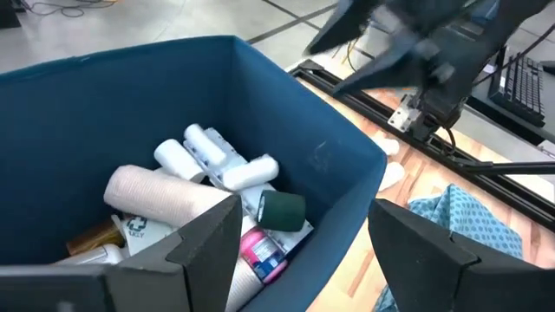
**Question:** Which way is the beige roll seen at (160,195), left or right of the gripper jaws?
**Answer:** left

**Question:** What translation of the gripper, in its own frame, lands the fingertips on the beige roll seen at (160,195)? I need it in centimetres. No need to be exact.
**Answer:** 16 centimetres left; 11 centimetres down; 22 centimetres forward

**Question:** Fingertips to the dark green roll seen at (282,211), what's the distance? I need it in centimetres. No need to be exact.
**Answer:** about 25 centimetres

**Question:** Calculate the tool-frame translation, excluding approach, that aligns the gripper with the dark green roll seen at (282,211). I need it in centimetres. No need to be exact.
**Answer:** 1 centimetre left, 13 centimetres down

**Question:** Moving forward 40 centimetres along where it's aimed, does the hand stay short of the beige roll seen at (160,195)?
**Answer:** nope

